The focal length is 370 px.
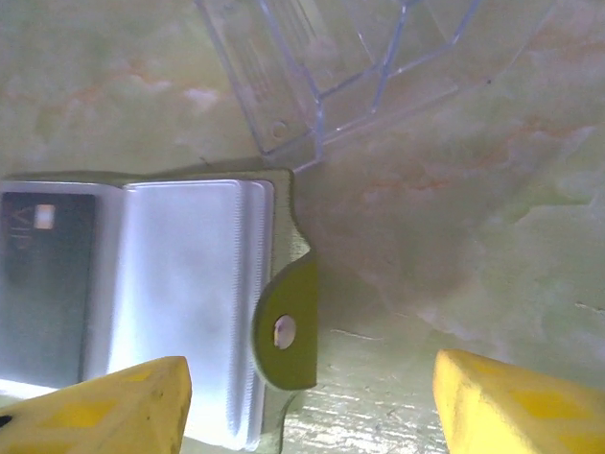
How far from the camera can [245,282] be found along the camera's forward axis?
13.7 cm

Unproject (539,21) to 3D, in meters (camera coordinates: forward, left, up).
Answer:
(0.143, -0.092, 0.080)

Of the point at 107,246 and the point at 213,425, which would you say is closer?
the point at 213,425

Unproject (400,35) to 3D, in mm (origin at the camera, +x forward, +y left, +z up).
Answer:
(154, -41, 79)

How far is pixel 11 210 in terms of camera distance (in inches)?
6.85

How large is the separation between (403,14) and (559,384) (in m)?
0.14

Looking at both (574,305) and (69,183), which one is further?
(69,183)

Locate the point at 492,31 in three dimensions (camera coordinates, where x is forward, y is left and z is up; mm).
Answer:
(146, -76, 78)

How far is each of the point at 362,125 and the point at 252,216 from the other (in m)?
0.06

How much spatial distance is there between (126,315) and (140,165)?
0.224 ft

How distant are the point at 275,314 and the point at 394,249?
2.39 inches

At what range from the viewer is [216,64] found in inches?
6.70

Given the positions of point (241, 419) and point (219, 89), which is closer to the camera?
point (241, 419)

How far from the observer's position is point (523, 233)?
0.14m

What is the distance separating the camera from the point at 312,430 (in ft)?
0.49

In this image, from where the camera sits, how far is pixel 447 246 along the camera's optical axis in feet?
0.47

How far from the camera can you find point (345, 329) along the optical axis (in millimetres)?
150

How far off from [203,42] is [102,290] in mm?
121

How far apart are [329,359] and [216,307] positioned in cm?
5.0

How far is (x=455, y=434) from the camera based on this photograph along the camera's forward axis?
0.08 metres

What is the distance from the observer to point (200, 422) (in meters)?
0.14
